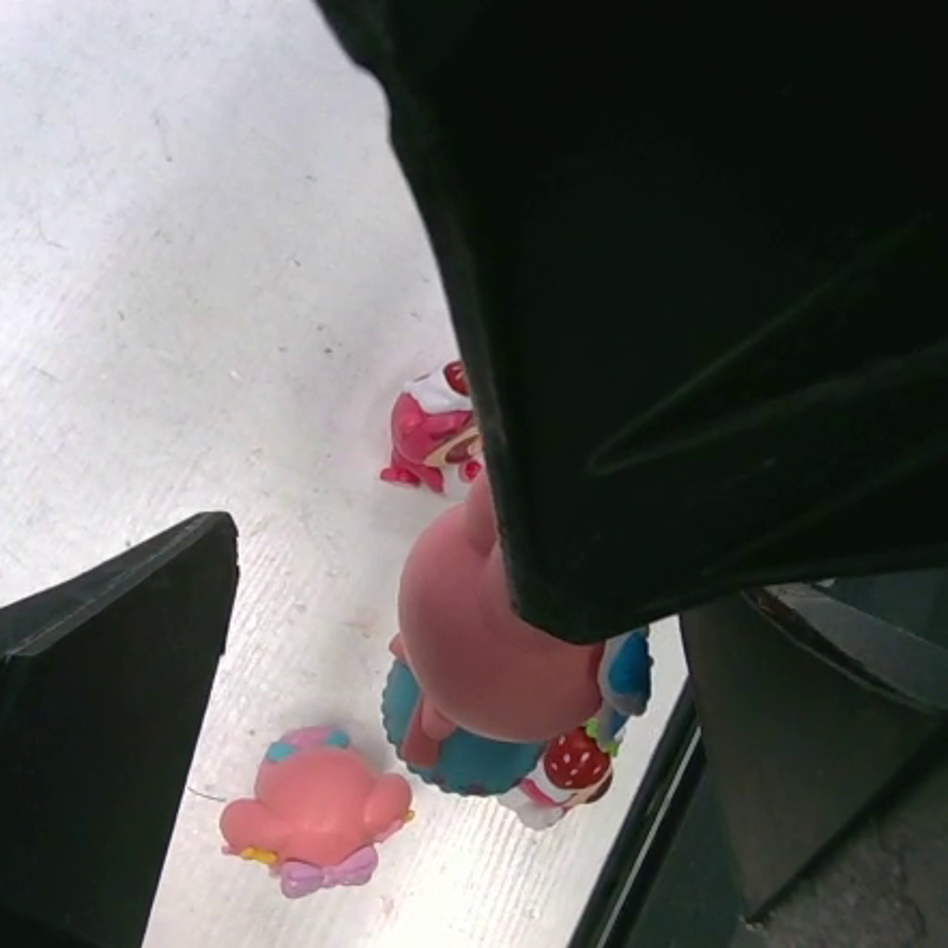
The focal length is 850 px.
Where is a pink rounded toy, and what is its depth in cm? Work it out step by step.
Location: (497, 680)
Edge pixels: (406, 565), (531, 740)
Size in pixels = √((531 - 406)² + (740 - 565)²) = 215 px
Actual size ≈ 3.5 cm
Distance from the camera = focal length × actual size / size in pixels = 850 × 3.5 / 215 = 13.8 cm
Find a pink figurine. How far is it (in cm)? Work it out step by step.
Location: (317, 820)
Edge pixels: (259, 773), (376, 860)
Size in pixels = √((376 - 259)² + (860 - 773)²) = 146 px
Actual size ≈ 4.6 cm
Distance from the camera = focal length × actual size / size in pixels = 850 × 4.6 / 146 = 26.8 cm
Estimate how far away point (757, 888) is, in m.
0.105
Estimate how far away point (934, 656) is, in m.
0.089
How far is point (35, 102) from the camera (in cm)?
34.4
